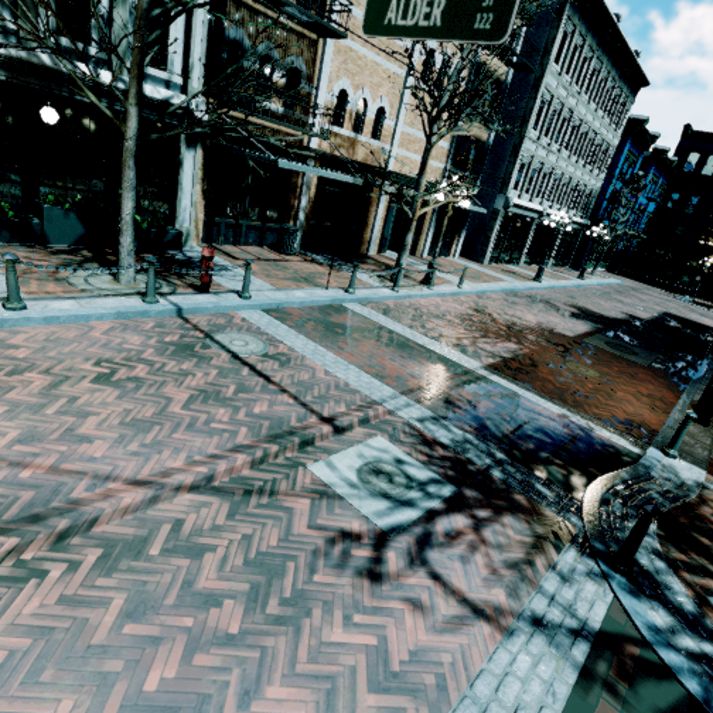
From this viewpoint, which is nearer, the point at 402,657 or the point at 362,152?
the point at 402,657

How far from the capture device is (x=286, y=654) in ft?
11.0

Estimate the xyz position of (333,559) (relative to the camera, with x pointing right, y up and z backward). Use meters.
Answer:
(-0.20, -1.89, -4.22)

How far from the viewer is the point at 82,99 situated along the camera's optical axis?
10.3m

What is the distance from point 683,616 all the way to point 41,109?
13.4 meters

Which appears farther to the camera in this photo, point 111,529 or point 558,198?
point 558,198

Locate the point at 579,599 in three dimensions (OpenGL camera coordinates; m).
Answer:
(2.22, -2.40, -4.29)

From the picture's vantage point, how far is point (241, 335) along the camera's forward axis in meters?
8.56

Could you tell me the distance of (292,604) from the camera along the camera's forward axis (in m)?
3.72

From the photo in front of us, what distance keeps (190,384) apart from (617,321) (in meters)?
18.5

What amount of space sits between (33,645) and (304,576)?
1.87m

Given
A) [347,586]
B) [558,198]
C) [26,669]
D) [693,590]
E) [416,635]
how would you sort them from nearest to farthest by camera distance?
[26,669] → [416,635] → [347,586] → [693,590] → [558,198]

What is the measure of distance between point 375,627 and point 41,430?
4.03 metres

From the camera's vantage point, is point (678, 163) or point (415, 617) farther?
point (678, 163)

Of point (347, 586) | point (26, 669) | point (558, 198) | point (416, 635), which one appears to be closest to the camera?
point (26, 669)

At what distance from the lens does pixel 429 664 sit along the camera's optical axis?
11.3 feet

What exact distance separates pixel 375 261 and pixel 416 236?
432cm

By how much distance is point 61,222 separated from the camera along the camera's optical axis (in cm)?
1050

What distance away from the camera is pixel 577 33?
21.8 m

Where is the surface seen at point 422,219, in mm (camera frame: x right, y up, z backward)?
(3169, 6417, -21150)

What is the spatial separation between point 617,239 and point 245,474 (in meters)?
45.8

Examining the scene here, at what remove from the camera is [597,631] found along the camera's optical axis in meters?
3.98

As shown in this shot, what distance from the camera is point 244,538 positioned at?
4.26 m
